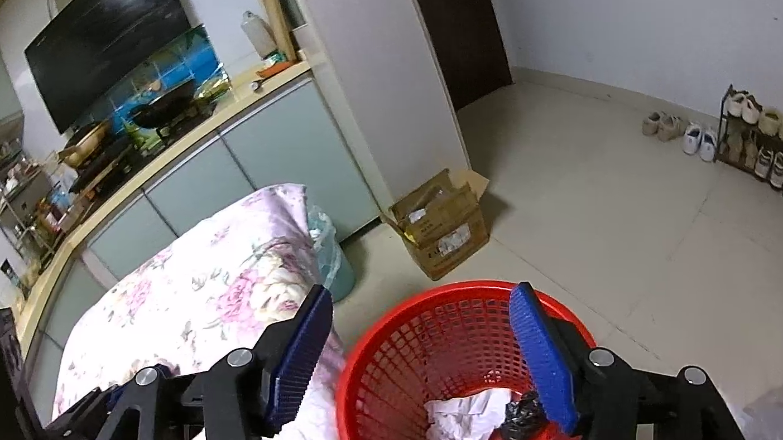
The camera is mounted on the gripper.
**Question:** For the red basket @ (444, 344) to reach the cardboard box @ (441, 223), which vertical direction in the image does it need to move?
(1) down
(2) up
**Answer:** 2

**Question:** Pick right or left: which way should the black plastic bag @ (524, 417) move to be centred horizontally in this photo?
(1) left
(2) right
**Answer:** 1

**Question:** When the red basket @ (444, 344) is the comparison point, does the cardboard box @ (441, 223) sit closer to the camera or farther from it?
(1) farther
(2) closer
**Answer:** 1

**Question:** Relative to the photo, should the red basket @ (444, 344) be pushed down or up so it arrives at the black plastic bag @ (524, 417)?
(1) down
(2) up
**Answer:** 1

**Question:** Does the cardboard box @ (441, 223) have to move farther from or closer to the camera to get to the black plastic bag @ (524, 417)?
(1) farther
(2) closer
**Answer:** 2

